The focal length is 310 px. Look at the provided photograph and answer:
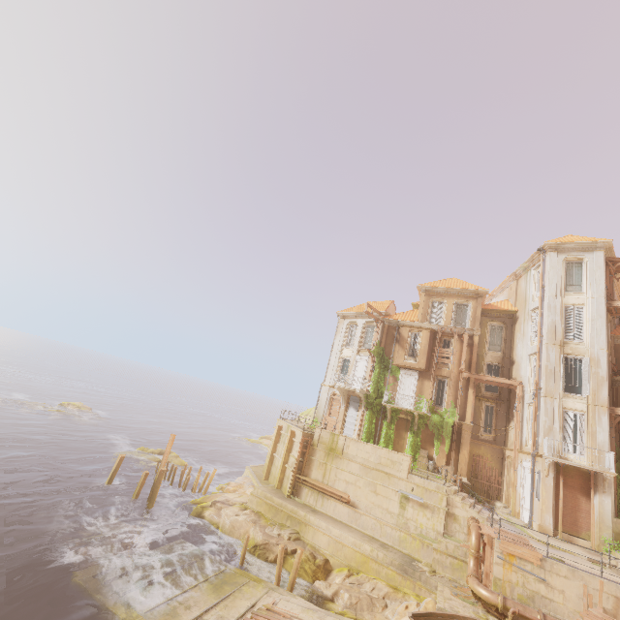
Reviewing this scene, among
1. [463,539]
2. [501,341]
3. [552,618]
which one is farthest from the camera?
[501,341]

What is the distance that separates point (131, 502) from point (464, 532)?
78.2ft

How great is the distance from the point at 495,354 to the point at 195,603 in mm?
28579

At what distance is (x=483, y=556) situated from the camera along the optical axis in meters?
17.2

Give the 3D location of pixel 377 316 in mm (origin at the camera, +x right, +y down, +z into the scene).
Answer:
(7099, 664, 32688)

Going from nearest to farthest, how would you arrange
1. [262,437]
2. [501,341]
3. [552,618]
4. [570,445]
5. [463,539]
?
[552,618] < [463,539] < [570,445] < [501,341] < [262,437]

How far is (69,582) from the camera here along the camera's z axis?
15.0 m

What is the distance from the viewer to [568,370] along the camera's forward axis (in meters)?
22.0

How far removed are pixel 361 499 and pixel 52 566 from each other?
18.3 m

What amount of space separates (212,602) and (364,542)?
9596 mm

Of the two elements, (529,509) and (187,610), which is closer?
(187,610)

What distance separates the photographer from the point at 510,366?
2769 cm

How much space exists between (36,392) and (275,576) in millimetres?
68027

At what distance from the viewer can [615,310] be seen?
23.1 meters

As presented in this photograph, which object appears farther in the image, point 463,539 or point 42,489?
point 42,489

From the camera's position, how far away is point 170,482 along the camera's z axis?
32.3m

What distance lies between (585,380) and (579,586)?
40.8 feet

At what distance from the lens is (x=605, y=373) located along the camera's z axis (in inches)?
811

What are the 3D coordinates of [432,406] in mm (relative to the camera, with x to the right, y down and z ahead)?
(11007, 8658, 27844)

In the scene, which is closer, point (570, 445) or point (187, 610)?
point (187, 610)

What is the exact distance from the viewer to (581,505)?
19016 millimetres

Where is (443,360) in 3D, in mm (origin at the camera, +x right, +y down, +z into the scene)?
(12333, 4709, 28703)

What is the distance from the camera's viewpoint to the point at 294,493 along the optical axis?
25172 millimetres
